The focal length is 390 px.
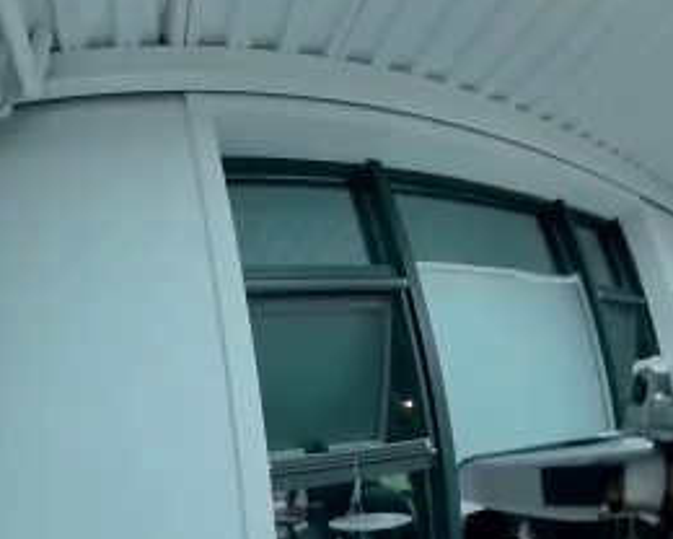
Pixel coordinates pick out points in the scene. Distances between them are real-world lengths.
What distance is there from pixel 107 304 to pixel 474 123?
210.8 cm

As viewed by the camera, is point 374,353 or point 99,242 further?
point 374,353

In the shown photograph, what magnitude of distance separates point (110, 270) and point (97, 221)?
0.204 meters

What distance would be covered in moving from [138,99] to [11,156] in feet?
1.942

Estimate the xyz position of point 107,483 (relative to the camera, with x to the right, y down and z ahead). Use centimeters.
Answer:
(-59.8, 58.1, 83.4)

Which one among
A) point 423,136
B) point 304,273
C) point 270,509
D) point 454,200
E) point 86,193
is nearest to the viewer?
point 270,509

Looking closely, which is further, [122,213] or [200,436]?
[122,213]

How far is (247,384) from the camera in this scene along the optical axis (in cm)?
118.2

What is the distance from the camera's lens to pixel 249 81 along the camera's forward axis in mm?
1717

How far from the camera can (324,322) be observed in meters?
1.809

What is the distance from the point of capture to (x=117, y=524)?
79.5cm

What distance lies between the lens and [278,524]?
1341mm

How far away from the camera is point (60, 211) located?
45.44 inches

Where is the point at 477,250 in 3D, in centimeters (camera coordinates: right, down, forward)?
(82.7, -13.1, 253.2)

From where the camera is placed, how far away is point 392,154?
2324 millimetres

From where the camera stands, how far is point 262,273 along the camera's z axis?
1653mm

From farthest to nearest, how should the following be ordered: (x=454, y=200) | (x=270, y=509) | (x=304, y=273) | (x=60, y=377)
1. (x=454, y=200)
2. (x=304, y=273)
3. (x=270, y=509)
4. (x=60, y=377)

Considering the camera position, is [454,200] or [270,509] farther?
[454,200]

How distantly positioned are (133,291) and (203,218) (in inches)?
15.28

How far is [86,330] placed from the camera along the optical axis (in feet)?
3.309

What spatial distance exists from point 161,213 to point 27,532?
115.5cm

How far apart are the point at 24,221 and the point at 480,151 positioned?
2362 millimetres

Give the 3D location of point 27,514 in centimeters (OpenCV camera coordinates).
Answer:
(-79.3, 64.5, 67.5)
